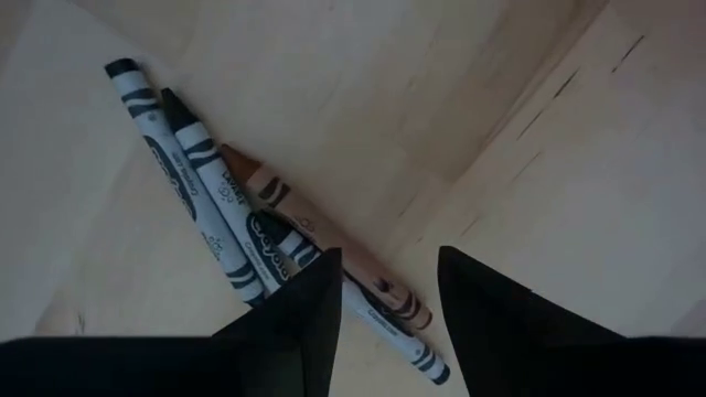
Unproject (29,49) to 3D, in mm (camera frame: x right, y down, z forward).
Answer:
(-95, -44, 102)

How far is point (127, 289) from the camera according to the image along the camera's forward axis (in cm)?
12.3

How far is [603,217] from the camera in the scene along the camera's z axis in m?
0.13

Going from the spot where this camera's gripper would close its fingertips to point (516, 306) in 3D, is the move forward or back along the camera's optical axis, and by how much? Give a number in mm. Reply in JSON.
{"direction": "back", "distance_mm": 42}

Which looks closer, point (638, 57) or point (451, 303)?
point (451, 303)

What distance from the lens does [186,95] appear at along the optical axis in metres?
0.11

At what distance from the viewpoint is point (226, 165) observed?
0.369 ft

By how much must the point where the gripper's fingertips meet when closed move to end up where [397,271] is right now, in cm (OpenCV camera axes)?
(0.4, 0.7, 1.8)

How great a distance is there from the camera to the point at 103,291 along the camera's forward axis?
0.12 metres

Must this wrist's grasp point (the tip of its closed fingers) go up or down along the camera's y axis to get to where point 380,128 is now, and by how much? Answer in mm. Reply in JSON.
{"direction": "up", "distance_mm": 42}

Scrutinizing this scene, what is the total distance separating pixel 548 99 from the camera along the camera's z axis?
4.50 inches

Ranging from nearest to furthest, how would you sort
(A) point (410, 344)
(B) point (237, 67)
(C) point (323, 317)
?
(C) point (323, 317)
(B) point (237, 67)
(A) point (410, 344)

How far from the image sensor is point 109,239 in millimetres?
118

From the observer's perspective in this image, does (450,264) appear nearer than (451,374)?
Yes

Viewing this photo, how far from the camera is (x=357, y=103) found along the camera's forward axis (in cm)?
11.1

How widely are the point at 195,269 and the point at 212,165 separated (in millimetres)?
38

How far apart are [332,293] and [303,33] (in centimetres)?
7.5

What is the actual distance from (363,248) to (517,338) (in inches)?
2.66

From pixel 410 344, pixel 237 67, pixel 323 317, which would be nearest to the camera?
pixel 323 317

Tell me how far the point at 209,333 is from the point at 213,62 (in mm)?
93

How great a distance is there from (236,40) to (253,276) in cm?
7.3

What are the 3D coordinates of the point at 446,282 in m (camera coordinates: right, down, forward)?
(0.024, 0.022, 0.095)

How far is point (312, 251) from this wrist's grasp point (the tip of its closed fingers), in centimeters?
2.7

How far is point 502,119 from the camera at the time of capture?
0.12 m

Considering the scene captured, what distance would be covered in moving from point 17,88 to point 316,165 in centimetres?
9.1

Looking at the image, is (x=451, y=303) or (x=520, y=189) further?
(x=520, y=189)

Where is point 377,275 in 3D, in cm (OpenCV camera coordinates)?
(0.7, 2.6, 12.4)
